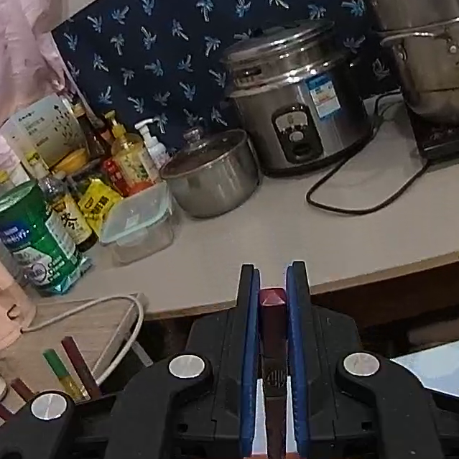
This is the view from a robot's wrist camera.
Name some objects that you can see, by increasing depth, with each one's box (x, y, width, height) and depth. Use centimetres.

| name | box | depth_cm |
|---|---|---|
| clear plastic container | [99, 182, 79, 83] | 75.4 |
| silver rice cooker | [223, 21, 148, 155] | 76.3 |
| steel pot with lid | [160, 127, 100, 91] | 79.9 |

